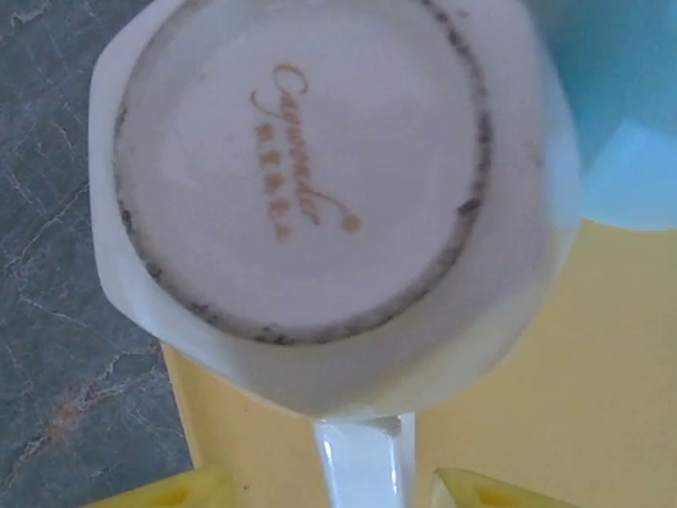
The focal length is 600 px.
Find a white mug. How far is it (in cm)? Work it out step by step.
Position in the image: (334, 147)
Edge pixels: (92, 84), (525, 325)
Size in the image = √((525 - 92)² + (325 - 84)²) = 496 px
Actual size ≈ 6.2 cm
Distance from the camera = focal length · actual size / size in the image = 600 · 6.2 / 496 = 7.5 cm
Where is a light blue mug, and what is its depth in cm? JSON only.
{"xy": [673, 14], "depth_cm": 8.4}
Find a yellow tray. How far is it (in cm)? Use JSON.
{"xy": [653, 400], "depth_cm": 16.3}
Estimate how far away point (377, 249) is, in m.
0.07
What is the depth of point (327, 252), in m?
0.07
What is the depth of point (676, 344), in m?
0.16
